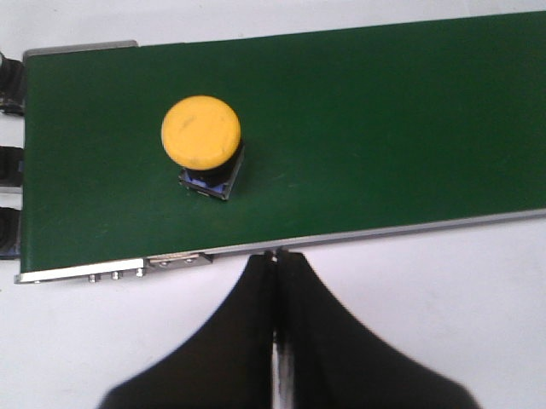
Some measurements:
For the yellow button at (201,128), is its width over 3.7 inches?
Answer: no
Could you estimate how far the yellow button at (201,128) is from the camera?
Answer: 217 millimetres.
